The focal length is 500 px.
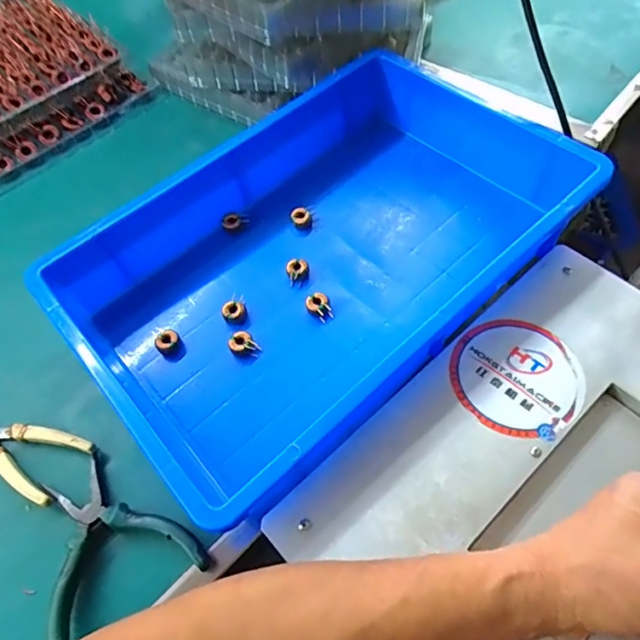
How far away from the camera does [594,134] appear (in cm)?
57.6

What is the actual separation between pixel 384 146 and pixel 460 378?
0.314 meters

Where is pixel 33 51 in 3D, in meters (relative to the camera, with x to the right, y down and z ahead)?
(-0.380, -0.357, 0.667)

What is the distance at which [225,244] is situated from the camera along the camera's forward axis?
532mm

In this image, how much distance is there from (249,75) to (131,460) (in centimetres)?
47.8

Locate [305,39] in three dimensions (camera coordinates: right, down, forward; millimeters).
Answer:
(-17, -323, 579)

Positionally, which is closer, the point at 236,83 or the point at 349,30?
the point at 349,30

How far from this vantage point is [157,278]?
513 millimetres

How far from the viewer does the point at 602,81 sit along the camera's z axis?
0.627 meters

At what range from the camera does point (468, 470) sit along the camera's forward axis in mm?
352

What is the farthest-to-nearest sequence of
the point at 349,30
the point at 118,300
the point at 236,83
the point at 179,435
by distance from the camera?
the point at 236,83, the point at 349,30, the point at 118,300, the point at 179,435

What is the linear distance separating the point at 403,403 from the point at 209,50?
0.518 meters

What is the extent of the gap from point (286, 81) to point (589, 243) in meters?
1.038

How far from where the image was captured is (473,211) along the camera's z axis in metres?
0.521

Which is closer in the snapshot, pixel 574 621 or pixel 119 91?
pixel 574 621

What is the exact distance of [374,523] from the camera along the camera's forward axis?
1.109 feet

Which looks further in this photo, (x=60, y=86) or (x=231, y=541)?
(x=60, y=86)

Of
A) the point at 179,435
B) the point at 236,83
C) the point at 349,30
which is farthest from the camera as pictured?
the point at 236,83

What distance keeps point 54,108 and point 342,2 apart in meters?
0.384

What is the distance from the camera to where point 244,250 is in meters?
0.526

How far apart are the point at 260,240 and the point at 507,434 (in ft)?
1.014

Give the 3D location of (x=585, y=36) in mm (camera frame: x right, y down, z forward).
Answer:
(361, -385, 681)

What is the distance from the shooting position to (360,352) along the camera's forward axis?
450 millimetres
